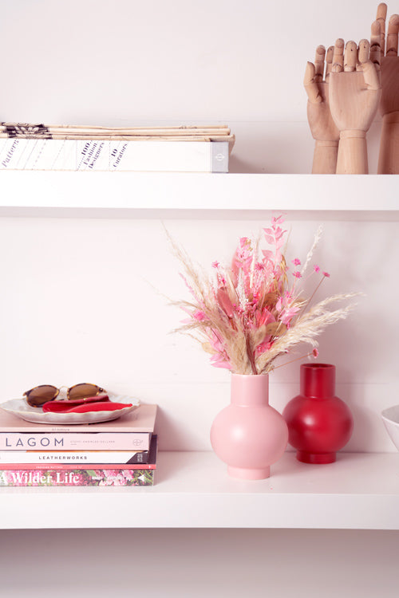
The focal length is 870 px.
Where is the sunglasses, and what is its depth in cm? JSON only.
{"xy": [54, 391], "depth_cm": 148.4}
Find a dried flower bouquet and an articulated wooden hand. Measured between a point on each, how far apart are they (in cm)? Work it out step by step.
Dried flower bouquet: pixel (255, 305), depth ≈ 136.7 cm
Articulated wooden hand: pixel (353, 103), depth ≈ 138.5 cm
Difference across the image ≈ 35.8 cm
Depth difference = 138.5 - 136.7 = 1.8 cm
Total distance = √(difference across the image² + depth difference²) = √(35.8² + 1.8²) = 35.8 cm
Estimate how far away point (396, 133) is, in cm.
145.1
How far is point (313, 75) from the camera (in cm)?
143.2
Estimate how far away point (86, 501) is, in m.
1.316
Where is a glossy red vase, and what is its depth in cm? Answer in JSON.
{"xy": [318, 416], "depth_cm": 145.7}
